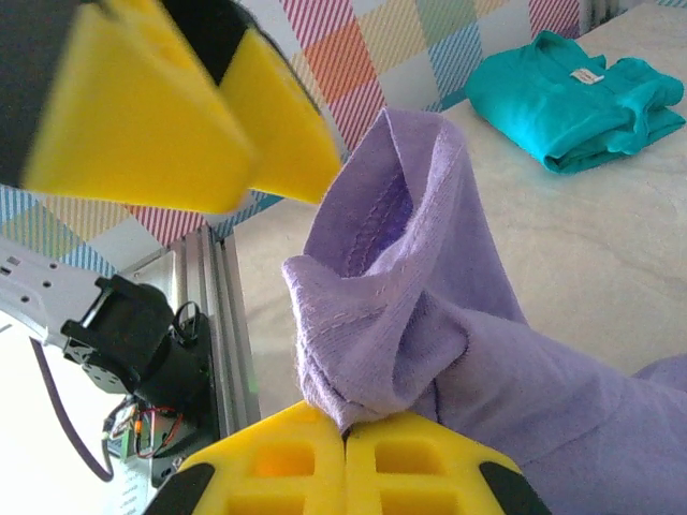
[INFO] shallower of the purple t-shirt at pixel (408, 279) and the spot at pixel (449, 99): The purple t-shirt at pixel (408, 279).
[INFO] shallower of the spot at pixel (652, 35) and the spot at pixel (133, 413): The spot at pixel (133, 413).
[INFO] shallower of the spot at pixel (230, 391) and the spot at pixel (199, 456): The spot at pixel (199, 456).
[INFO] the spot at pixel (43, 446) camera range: 49.1 cm.
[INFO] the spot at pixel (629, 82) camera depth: 44.6 cm.
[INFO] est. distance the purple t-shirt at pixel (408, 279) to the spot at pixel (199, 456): 4.7 cm.
